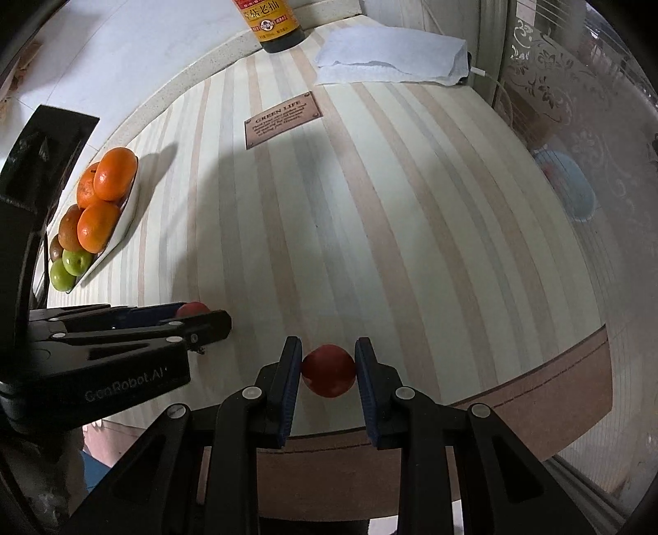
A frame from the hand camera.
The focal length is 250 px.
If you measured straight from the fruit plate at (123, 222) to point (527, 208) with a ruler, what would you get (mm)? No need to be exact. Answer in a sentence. distance from the fruit plate at (123, 222) to point (527, 208) is roughly 377 millimeters
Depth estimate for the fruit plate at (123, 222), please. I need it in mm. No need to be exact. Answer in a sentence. The camera is separated from the fruit plate at (123, 222) by 215 millimeters.
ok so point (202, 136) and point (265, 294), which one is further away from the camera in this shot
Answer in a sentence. Of the two, point (202, 136) and point (265, 294), the farther is point (202, 136).
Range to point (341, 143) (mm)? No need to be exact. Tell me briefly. The z-distance from the camera to point (341, 143) is 171 millimeters.
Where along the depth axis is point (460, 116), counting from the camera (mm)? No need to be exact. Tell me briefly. The distance from the camera to point (460, 116) is 149 millimeters.
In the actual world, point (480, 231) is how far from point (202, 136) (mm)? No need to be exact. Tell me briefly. Going straight from point (480, 231) to point (202, 136) covers 290 millimeters.
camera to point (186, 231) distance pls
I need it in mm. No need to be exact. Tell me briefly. The camera sees point (186, 231) at a depth of 200 millimeters.
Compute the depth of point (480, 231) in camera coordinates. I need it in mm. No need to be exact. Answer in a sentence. In this image, the depth of point (480, 231) is roughly 131 millimeters.
